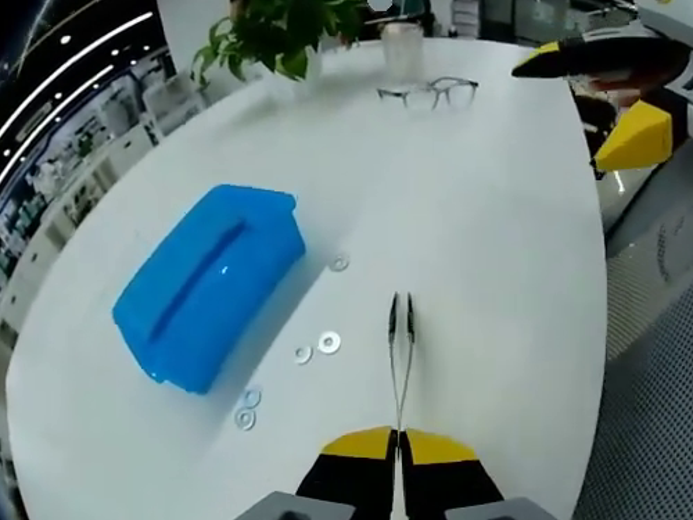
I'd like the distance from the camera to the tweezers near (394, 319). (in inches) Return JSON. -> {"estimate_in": 7.5}
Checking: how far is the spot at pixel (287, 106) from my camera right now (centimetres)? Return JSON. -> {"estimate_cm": 58.5}
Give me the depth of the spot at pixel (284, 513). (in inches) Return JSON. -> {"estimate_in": 1.9}
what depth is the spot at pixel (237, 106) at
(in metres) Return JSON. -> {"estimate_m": 0.747}
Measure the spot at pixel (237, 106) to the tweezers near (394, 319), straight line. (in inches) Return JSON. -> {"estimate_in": 32.8}
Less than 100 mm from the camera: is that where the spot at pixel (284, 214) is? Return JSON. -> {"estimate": false}
